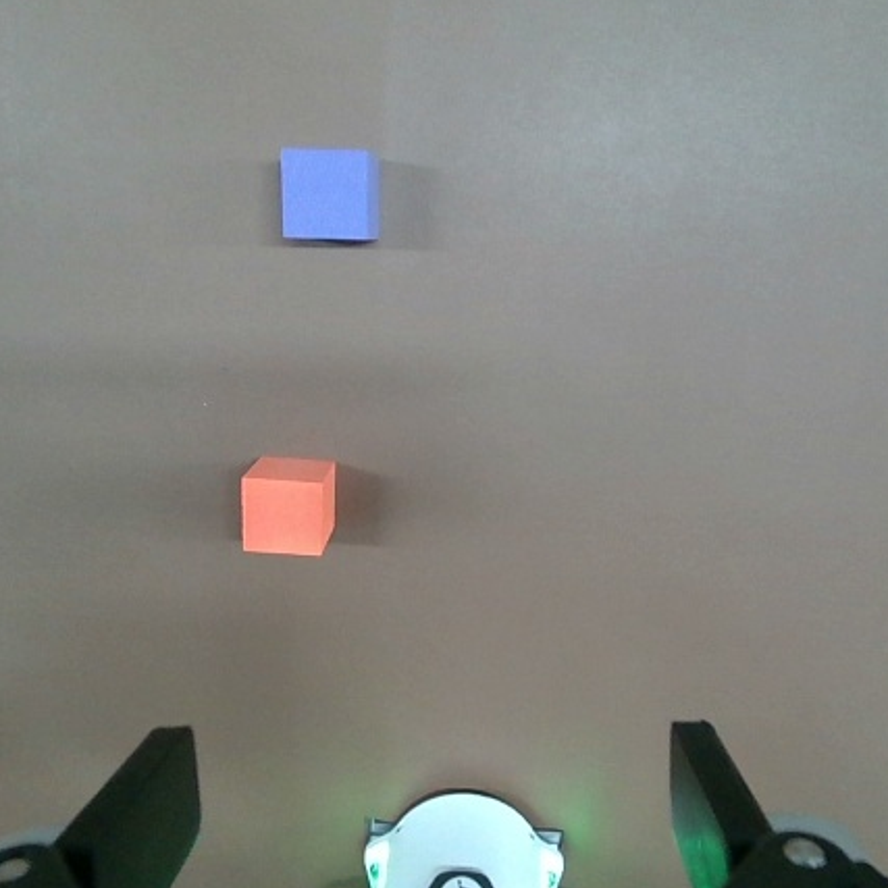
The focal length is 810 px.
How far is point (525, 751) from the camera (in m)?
0.74
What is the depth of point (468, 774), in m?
0.75
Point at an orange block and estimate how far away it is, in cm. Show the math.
Pixel: (285, 491)
Edge pixels: (286, 554), (289, 458)
Apparent size = sqrt((289 - 286)^2 + (554 - 458)^2) = 96 px
Physical size: about 7.7 cm
Depth = focal length * physical size / apparent size = 810 * 7.7 / 96 = 65.0 cm
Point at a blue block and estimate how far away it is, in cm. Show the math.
Pixel: (331, 186)
Edge pixels: (281, 194), (377, 194)
Apparent size = 377 - 281 = 96 px
Physical size: about 6.7 cm
Depth = focal length * physical size / apparent size = 810 * 6.7 / 96 = 56.5 cm
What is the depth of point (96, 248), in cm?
62.8
